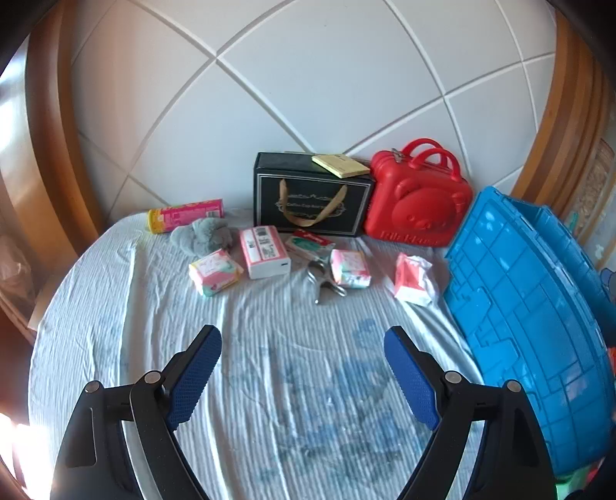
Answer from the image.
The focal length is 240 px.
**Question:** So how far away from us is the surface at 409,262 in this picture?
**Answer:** 52.0 centimetres

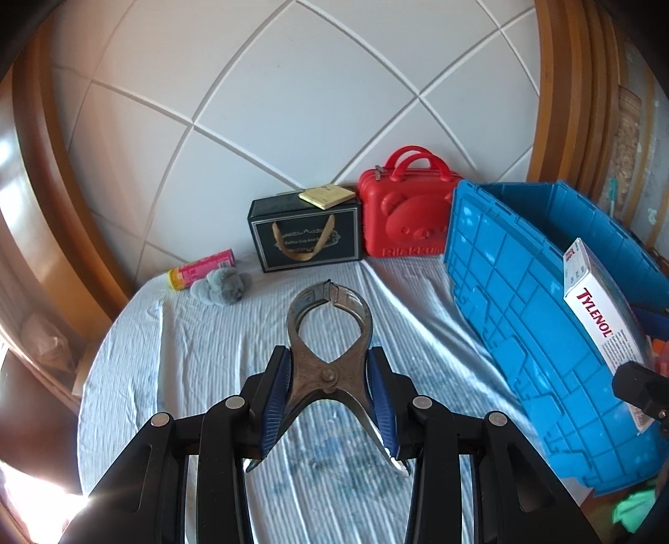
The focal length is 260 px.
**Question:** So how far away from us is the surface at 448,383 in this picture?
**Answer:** 44.4 centimetres

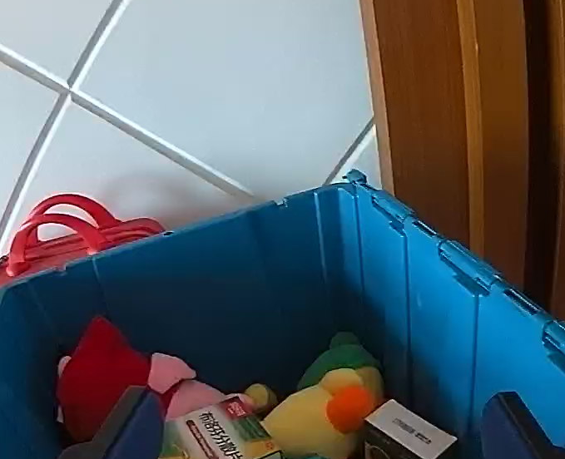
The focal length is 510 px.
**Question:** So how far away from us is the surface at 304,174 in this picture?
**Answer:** 80.8 centimetres

